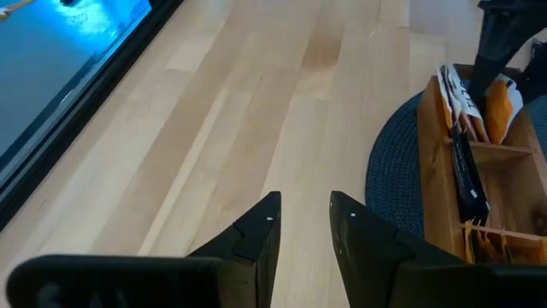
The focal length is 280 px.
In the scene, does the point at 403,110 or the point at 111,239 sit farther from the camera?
the point at 403,110

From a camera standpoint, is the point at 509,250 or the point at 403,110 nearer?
the point at 509,250

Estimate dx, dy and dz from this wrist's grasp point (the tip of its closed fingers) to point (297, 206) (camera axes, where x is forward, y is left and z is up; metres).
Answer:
(0.154, -0.010, -0.028)

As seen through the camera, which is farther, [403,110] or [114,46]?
[114,46]

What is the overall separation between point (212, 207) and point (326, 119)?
0.16 meters

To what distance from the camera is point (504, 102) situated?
23.9 centimetres

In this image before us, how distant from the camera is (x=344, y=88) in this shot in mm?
349

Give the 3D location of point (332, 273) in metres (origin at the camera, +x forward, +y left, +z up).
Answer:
(0.229, -0.047, -0.097)

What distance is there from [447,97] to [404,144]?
2.65 inches

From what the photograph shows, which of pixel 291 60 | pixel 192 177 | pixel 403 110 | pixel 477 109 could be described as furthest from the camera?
pixel 291 60

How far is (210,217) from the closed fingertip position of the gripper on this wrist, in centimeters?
17.0

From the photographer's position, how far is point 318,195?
0.27 m

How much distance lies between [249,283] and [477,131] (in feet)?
0.86

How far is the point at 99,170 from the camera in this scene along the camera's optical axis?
0.29 metres

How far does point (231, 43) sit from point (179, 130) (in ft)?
0.57

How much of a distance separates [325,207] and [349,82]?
0.580ft

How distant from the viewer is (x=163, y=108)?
1.129 feet

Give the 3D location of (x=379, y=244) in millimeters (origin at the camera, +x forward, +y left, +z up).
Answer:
(66, -25, -21)

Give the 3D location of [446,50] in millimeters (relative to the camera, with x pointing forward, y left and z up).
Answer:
(377, -235, 145)

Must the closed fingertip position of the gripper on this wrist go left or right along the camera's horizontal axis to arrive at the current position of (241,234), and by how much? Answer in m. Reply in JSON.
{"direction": "left", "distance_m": 0.019}

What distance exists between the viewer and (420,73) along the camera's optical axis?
1.170ft

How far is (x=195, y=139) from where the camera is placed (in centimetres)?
31.3

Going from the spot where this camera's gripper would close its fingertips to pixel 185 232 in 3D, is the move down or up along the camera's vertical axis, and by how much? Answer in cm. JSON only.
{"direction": "down", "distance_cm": 5.0}

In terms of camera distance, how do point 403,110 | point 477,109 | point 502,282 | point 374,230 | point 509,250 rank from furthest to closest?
1. point 403,110
2. point 477,109
3. point 509,250
4. point 374,230
5. point 502,282

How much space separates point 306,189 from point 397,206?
8.7 cm

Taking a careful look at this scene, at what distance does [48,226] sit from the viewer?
258mm

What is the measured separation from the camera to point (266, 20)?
440mm
